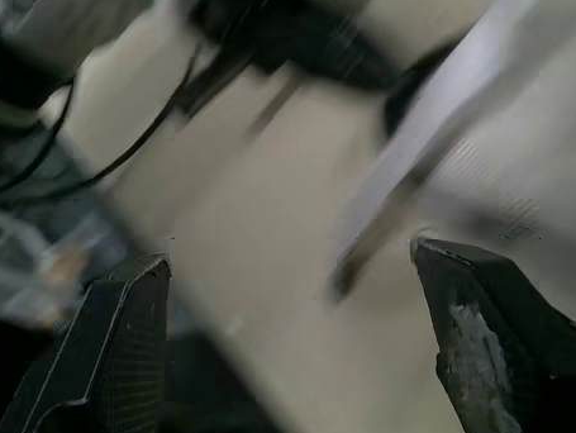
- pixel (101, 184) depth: 35 cm.
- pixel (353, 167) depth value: 23 cm.
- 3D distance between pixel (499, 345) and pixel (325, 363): 13 cm.
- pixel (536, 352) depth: 6 cm.
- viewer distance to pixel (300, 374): 20 cm.
